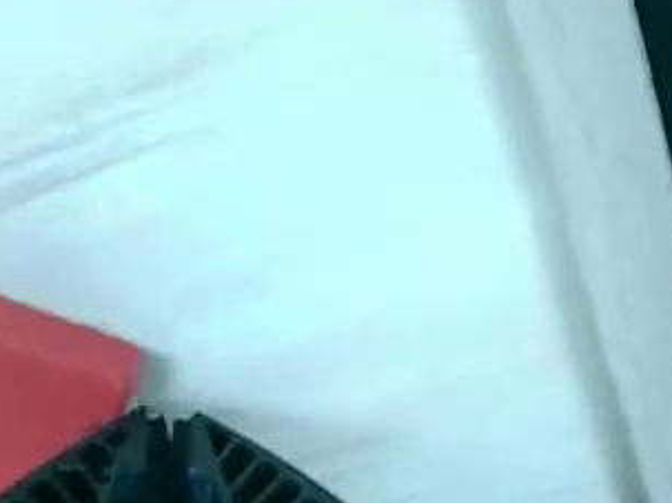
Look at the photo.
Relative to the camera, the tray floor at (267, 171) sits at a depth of 12 cm.
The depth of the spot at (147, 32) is 11 cm.
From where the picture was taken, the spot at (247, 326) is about 12 cm away.
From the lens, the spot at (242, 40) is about 11 cm away.
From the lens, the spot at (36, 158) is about 11 cm away.
